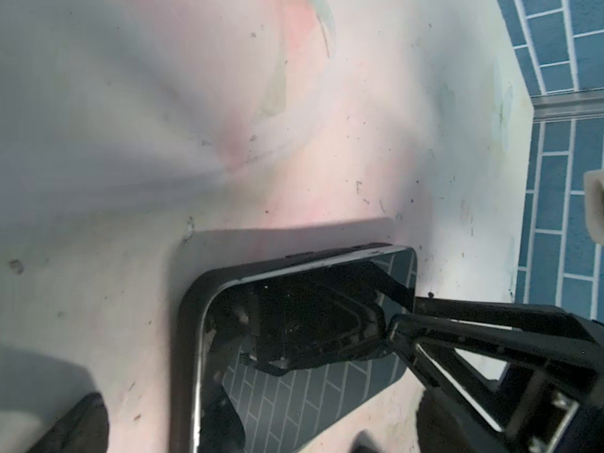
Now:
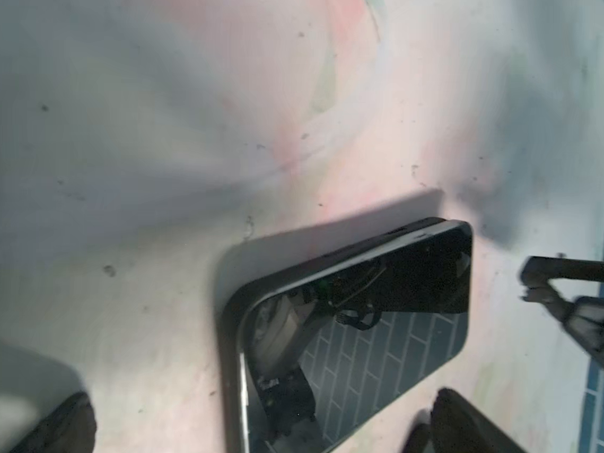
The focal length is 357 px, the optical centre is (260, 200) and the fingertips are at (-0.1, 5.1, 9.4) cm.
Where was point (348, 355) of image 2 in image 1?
[287, 384]
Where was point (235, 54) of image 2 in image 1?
[183, 43]
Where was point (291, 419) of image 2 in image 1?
[232, 444]
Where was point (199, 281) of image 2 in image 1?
[130, 284]
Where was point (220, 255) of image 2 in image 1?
[157, 256]
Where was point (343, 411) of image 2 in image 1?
[281, 443]
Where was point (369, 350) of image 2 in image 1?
[308, 380]
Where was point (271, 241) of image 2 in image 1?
[214, 243]
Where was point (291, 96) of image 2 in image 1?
[241, 95]
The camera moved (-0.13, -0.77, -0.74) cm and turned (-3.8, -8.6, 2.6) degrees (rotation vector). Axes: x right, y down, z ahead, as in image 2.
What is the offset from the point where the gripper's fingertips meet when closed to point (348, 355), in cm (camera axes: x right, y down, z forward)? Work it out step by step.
In image 1: (287, 384)
Lens distortion: small
Without the rotation = (287, 384) rotated by (3.8, 8.6, -2.6) degrees = (348, 356)
Disparity in y = 356 - 355 = 1 px, too small to triangulate
Depth ≈ 14.2 cm
Right of the camera ≈ 3.5 cm
Down from the camera ≈ 5.7 cm
From the fingertips = (right, down, depth) - fingertips = (3.5, 5.7, 14.2) - (-0.1, 5.1, 9.4) = (3.6, 0.6, 4.8) cm
Is that point where the fingertips would close? no
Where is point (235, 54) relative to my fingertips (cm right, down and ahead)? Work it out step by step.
In image 1: (183, 43)
Lens distortion: small
Without the rotation = (183, 43) rotated by (3.8, 8.6, -2.6) degrees = (229, 20)
Disparity in y = 20 - 54 = -34 px
Pixels from centre = 20 - 200 = -180 px
Depth = (focal length · move down - pixels from centre · move ahead) / disparity = (357 · (-0.77) - (-180) · (-0.74)) / (-34) = (-274.89 - 133.2) / (-34) = -408.09 / (-34) = 12.0 cm
Right of the camera ≈ -0.8 cm
Down from the camera ≈ -4.6 cm
From the fingertips = (right, down, depth) - fingertips = (-0.8, -4.6, 12.0) - (-0.1, 5.1, 9.4) = (-0.7, -9.7, 2.6) cm
Is that point where the fingertips would close? no
